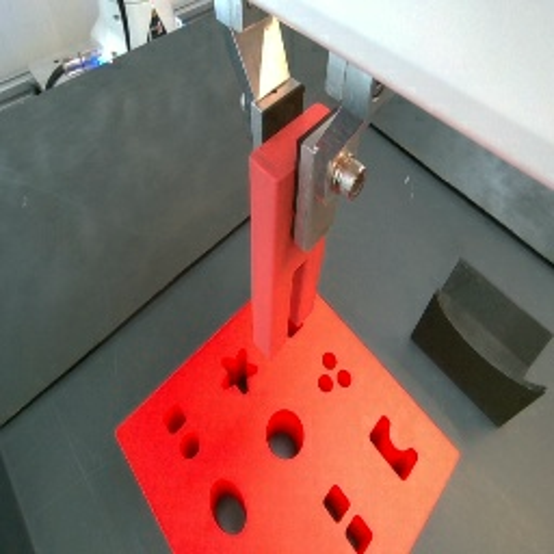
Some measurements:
The z-distance from the camera to the spot at pixel <485, 85> is 6.1cm.
The z-distance from the camera to the spot at pixel <135, 336> is 41.1cm.
The z-distance from the camera to the spot at pixel <159, 490> is 29.0cm.
The z-distance from the camera to the spot at pixel <120, 37> is 67.5cm.
The z-distance from the camera to the spot at pixel <128, 457> is 30.1cm.
The z-distance from the camera to the spot at pixel <388, 464> is 30.7cm.
